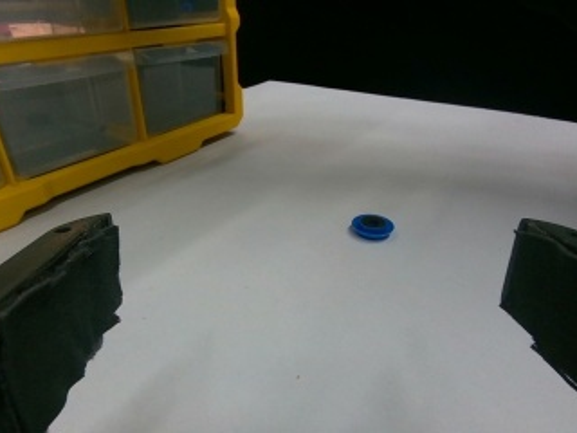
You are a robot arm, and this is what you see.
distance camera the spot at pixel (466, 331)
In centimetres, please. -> 20.4
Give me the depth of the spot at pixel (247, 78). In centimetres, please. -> 83.1
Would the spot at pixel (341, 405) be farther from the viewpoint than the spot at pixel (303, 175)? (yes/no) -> no
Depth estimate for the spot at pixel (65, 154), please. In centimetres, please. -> 31.4
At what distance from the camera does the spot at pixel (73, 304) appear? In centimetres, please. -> 7.1
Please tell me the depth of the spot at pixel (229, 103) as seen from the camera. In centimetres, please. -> 45.0
